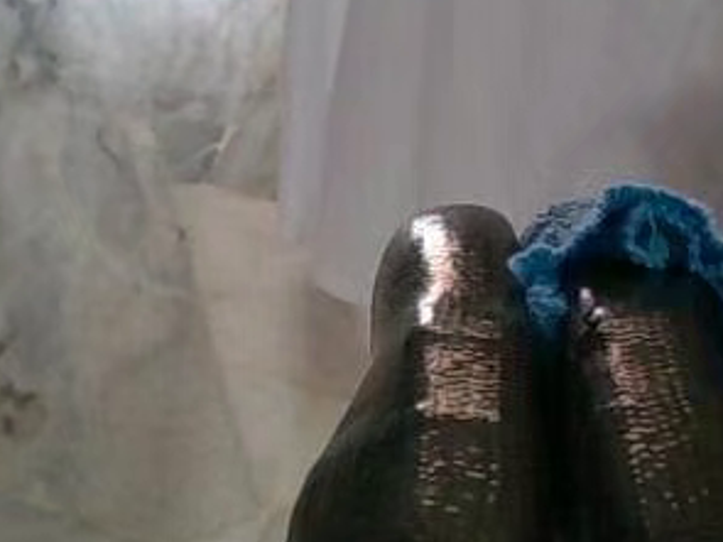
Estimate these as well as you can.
Q: Tell me which of the spot at (77, 315) and the spot at (464, 347) is more distant from the lens.
A: spot at (77, 315)
Q: What is the depth value of the spot at (704, 160)? (Unit: metres) Number only.
A: 0.644
Q: Is the distance from the camera to the spot at (133, 349) smaller than the distance from the camera to the spot at (366, 72)? Reply YES or NO.
A: NO
